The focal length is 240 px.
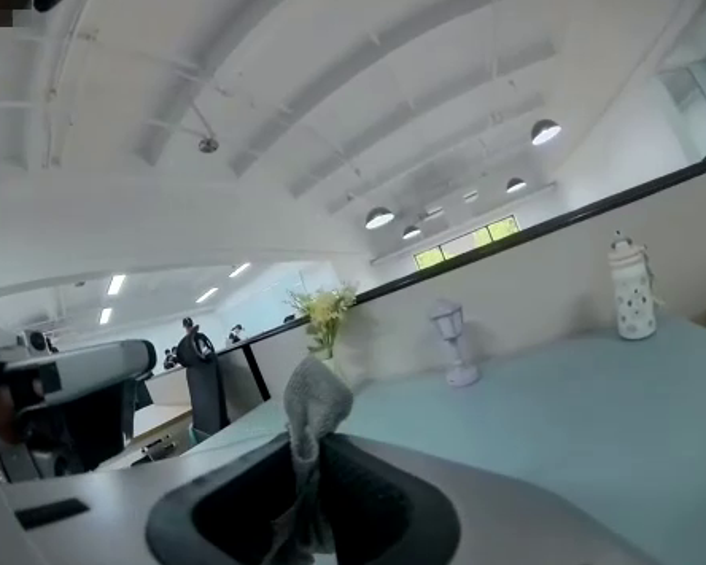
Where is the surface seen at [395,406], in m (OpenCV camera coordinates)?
(0.097, 0.265, 0.478)

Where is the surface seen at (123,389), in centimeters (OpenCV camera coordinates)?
(-16.8, 7.6, 11.7)

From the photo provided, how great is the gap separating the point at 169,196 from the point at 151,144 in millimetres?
684

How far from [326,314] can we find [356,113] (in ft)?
12.887

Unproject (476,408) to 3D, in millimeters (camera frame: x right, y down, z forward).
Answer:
(219, 209, 364)

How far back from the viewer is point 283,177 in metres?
4.134

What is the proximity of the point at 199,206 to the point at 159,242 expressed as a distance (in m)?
0.831

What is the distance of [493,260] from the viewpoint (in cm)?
53.0

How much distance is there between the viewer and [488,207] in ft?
17.026

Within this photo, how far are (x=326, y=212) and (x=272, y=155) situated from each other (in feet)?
7.059

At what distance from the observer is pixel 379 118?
12.221ft

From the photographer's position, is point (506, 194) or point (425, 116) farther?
point (506, 194)

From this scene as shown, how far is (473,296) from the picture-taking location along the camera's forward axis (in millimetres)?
553

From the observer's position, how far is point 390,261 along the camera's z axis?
604.7cm

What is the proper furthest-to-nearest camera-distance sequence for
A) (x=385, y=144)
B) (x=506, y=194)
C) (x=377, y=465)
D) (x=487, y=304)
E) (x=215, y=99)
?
(x=506, y=194) > (x=385, y=144) > (x=215, y=99) > (x=487, y=304) > (x=377, y=465)

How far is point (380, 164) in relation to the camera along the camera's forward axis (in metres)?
4.816

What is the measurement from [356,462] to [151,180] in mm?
3428

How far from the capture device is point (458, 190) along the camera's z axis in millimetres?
5373

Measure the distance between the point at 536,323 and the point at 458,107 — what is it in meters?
4.711

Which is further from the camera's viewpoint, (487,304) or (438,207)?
(438,207)

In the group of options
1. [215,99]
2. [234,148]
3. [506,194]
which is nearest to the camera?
[215,99]

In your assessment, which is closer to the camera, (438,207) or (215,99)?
(215,99)

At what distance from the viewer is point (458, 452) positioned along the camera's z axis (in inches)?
10.79
